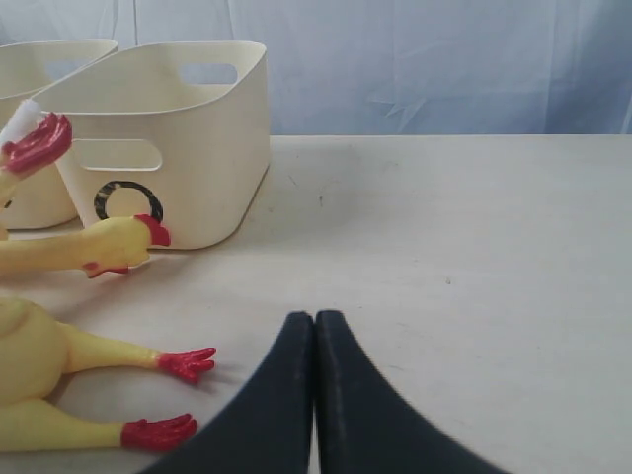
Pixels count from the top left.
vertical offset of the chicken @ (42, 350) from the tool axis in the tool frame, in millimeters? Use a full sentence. In the wrist view, the vertical jog that puts the tool tip in line with the chicken @ (42, 350) is 114 millimeters down.
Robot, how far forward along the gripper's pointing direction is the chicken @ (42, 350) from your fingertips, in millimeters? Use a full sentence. Depth-wise, along the approach, the chicken @ (42, 350) lies in front of the fingers by 160 millimeters.
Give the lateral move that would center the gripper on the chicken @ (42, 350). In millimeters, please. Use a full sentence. Measured left/right from the fingertips, the chicken @ (42, 350) sits 168 millimeters left.
